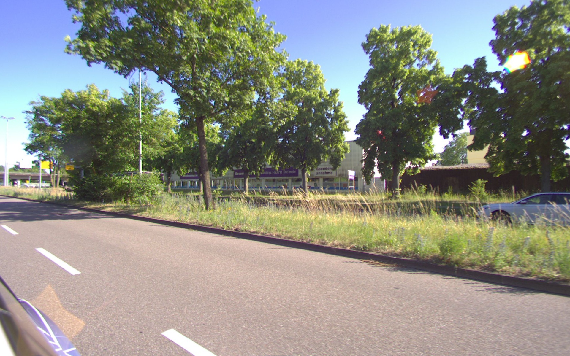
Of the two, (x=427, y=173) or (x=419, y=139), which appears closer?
(x=419, y=139)

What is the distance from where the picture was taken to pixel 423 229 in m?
6.85

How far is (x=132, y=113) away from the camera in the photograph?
1813 centimetres

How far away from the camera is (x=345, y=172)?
129 feet

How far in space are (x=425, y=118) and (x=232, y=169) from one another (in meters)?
26.9

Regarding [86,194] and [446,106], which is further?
[446,106]

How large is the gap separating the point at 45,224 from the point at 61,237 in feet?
12.0

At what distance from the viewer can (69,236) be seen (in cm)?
819

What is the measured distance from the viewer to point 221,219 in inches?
361

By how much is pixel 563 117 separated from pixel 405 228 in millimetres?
19352

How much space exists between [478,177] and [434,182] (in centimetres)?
403

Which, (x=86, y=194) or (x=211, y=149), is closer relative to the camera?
(x=86, y=194)

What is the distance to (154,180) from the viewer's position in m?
16.2

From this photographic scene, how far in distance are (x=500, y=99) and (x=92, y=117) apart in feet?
86.7

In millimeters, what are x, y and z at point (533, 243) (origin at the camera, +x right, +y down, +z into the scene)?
(4481, 1150, 5253)

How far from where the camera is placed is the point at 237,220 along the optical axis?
357 inches

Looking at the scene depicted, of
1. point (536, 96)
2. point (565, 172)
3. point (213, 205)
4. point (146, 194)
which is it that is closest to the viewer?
point (213, 205)

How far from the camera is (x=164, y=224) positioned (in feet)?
34.5

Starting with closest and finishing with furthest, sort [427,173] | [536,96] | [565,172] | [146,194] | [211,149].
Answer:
[146,194] < [536,96] < [565,172] < [427,173] < [211,149]

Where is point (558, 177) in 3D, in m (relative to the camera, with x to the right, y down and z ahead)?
(20.63, 0.07, 21.96)

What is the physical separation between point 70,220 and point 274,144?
2162 cm

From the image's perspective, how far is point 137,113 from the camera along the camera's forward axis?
18654 millimetres

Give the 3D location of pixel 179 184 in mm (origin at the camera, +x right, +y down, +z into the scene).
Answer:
(-22654, 1611, 66362)
